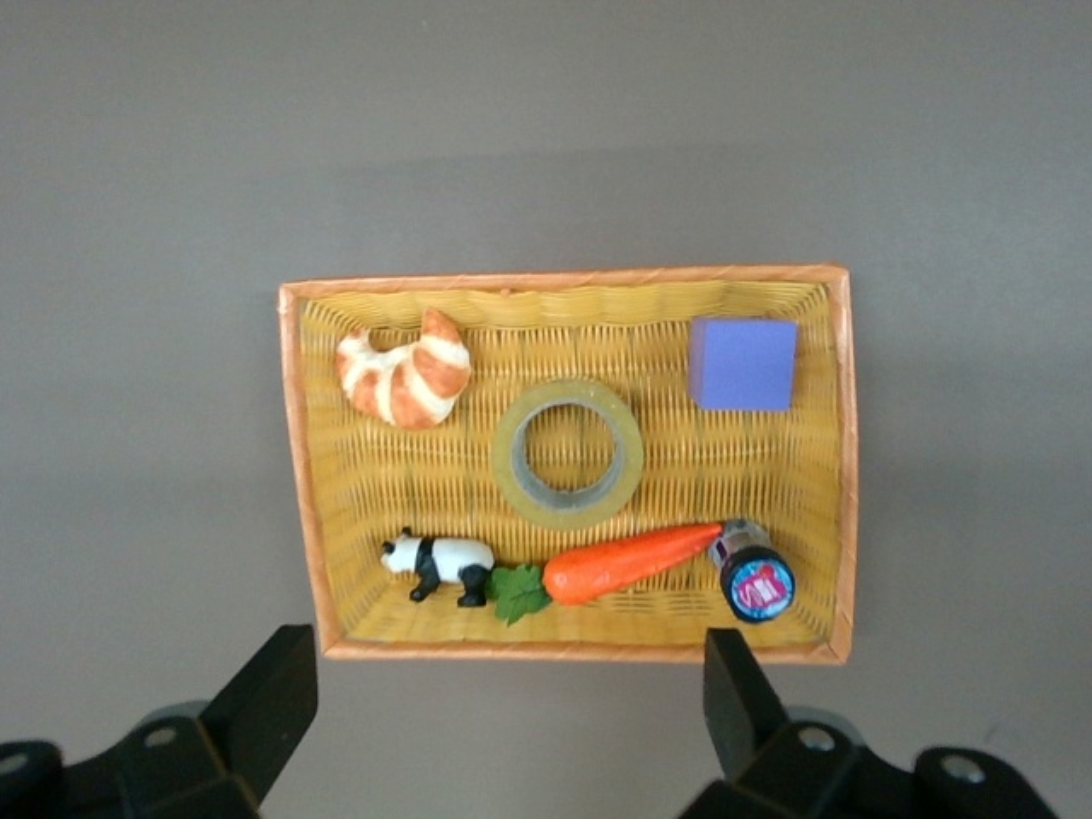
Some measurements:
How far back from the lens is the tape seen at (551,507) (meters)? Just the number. 0.494
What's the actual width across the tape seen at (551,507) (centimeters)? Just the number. 11.1
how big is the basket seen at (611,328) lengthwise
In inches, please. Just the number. 15.8
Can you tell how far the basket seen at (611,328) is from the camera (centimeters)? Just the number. 51.7
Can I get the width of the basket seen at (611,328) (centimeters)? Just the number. 28.3
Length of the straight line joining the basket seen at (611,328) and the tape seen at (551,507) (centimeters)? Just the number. 14.6
